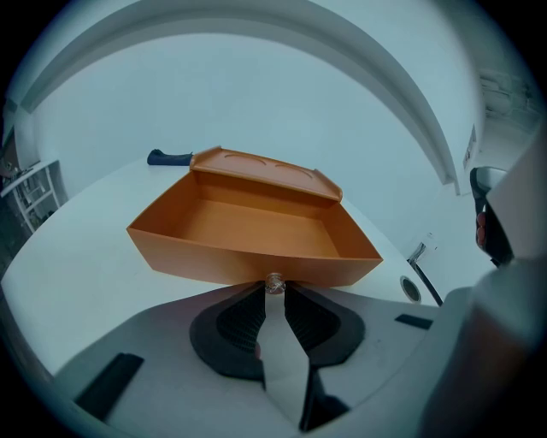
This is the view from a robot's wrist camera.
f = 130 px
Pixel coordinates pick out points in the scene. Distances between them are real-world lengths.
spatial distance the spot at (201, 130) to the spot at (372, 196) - 1.01 m
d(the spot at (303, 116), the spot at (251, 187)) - 0.54 m
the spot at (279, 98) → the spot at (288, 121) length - 0.11 m
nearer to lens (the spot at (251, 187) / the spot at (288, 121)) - the spot at (251, 187)
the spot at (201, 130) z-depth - 0.46 m
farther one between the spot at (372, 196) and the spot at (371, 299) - the spot at (372, 196)
